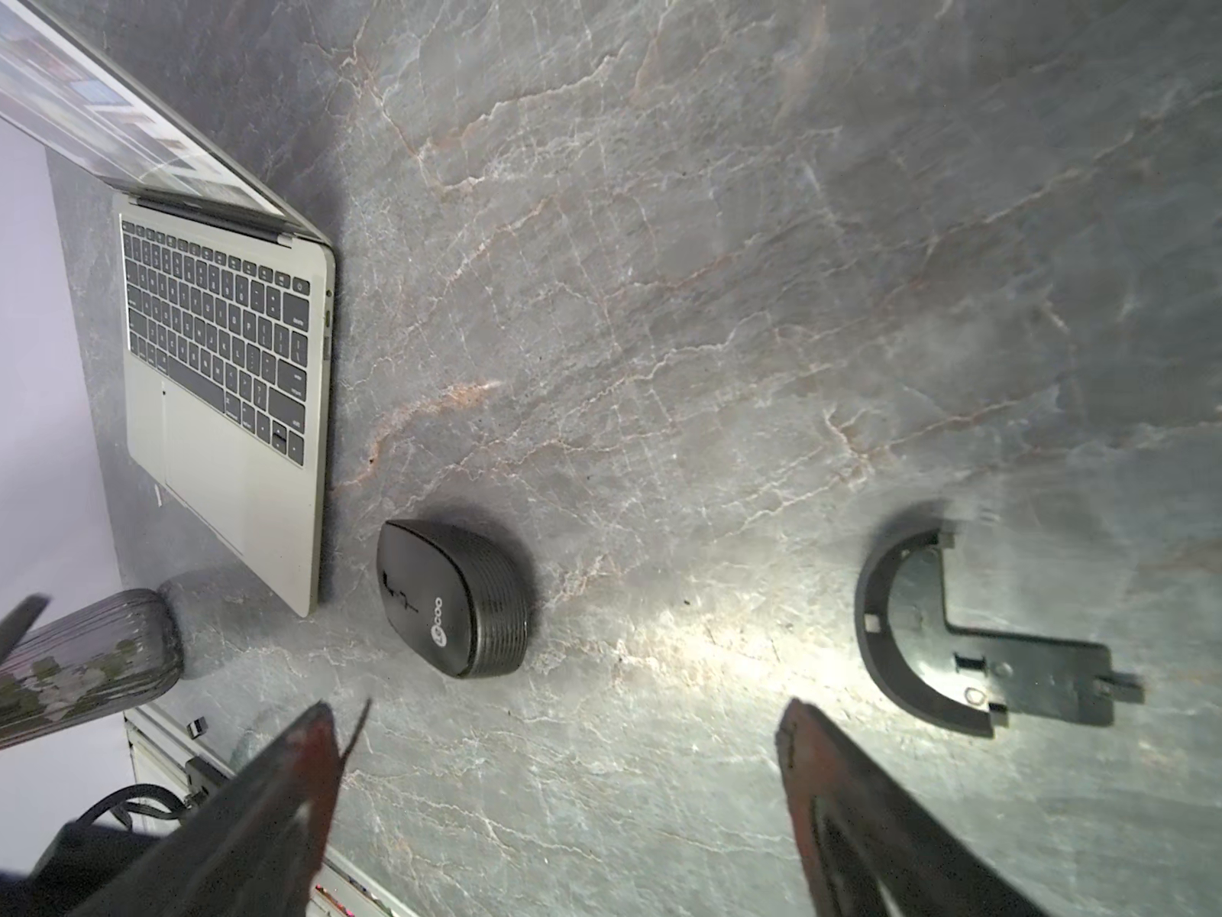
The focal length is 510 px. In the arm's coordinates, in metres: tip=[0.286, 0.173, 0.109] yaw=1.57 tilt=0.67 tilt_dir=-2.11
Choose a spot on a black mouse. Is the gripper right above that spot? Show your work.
Black mouse: pixel (454, 605)
Where the gripper would land: (721, 569)
Error right in the picture ≈ -0.099 m
Error up in the picture ≈ -0.027 m
Picture right, in the arm's axes = (cos(yaw), sin(yaw)) = (cos(1.57), sin(1.57)) = (0.001, 1.000)
Picture up, in the arm's axes = (-sin(yaw), cos(yaw)) = (-1.000, 0.001)
Move = error right × picture right + error up × picture up = -0.099 × (0.001, 1.000) + (-0.027) × (-1.000, 0.001) = (0.027, -0.099) m
New position = tip + move = (0.286, 0.173) + (0.027, -0.099) = (0.313, 0.074) m
Length of the move = √(0.027² + (-0.099)²) = 0.103 m
Lined up (within 0.02 m)? 0.103 ≥ 0.02, so no
